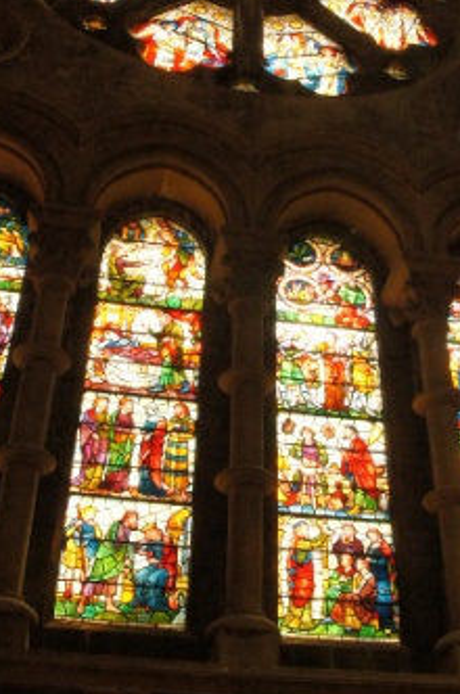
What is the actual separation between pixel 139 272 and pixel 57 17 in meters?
2.42

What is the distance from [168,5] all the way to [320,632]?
5.78 m

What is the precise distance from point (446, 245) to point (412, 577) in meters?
2.42

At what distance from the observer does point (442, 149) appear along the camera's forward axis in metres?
8.07

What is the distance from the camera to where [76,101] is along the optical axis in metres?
7.74

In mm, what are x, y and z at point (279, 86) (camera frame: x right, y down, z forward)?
(398, -2111, 8710)

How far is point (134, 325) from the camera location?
7.02m

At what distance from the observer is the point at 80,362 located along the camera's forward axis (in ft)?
22.0

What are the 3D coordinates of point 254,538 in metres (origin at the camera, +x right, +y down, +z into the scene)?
(0.13, 1.03, 5.90)

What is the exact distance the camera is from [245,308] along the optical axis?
22.5 ft

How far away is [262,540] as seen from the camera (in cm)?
595

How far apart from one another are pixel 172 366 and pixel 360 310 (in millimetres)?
1421

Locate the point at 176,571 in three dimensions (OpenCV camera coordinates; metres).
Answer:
(-0.29, 1.23, 6.02)

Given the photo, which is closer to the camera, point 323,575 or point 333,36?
point 323,575

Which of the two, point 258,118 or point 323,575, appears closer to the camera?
point 323,575

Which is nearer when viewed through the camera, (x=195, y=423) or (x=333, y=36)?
(x=195, y=423)

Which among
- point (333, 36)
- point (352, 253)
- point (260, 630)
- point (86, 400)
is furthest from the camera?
point (333, 36)

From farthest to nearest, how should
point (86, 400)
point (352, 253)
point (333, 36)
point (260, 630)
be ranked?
point (333, 36)
point (352, 253)
point (86, 400)
point (260, 630)

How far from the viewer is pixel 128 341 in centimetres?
693

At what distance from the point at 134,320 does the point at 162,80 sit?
2.11 meters

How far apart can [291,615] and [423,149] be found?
3.77 meters

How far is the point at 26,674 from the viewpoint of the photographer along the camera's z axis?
16.8 feet

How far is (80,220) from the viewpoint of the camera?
6.98 metres
